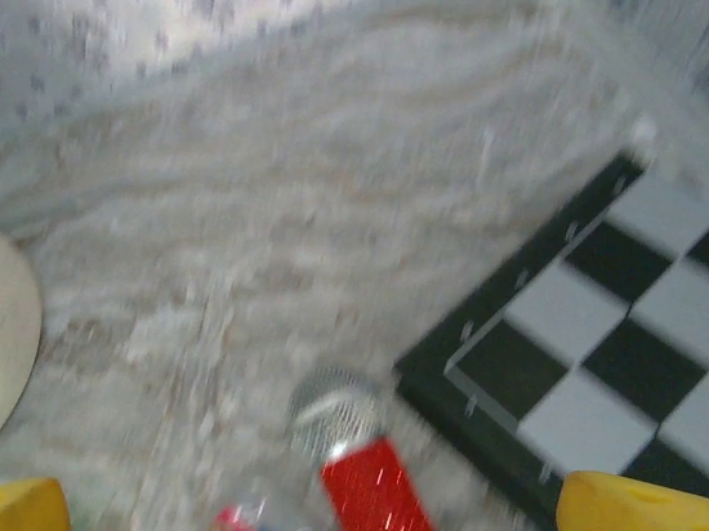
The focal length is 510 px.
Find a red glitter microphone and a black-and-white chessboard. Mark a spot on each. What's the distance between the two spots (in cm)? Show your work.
Red glitter microphone: pixel (337, 409), depth ≈ 22.8 cm
Black-and-white chessboard: pixel (574, 364), depth ≈ 22.7 cm
Gap across the image ≈ 11.0 cm
Depth gap = 22.8 - 22.7 = 0.1 cm
Total distance = √(gap across the image² + depth gap²) = √(11.0² + 0.1²) = 11.0 cm
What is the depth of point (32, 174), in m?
0.409
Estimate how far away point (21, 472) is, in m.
0.294
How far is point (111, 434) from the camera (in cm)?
29.4
